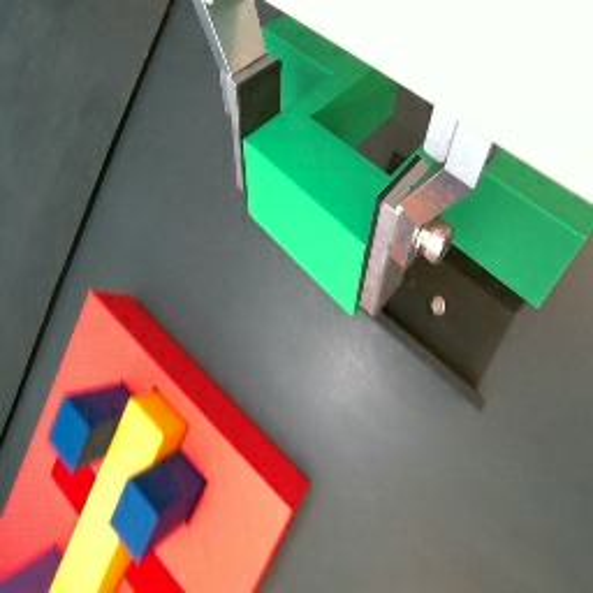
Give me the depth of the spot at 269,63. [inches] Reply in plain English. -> In camera coordinates, the spot at 269,63 has a depth of 5.8 in.
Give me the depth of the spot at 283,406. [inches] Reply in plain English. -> In camera coordinates, the spot at 283,406 has a depth of 12.7 in.
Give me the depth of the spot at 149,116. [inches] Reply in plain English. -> In camera coordinates, the spot at 149,116 has a depth of 15.0 in.
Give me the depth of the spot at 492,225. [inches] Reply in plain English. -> In camera coordinates, the spot at 492,225 has a depth of 6.0 in.
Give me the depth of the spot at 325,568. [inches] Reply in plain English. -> In camera coordinates, the spot at 325,568 has a depth of 12.0 in.
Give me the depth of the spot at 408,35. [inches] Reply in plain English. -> In camera coordinates, the spot at 408,35 has a depth of 2.8 in.
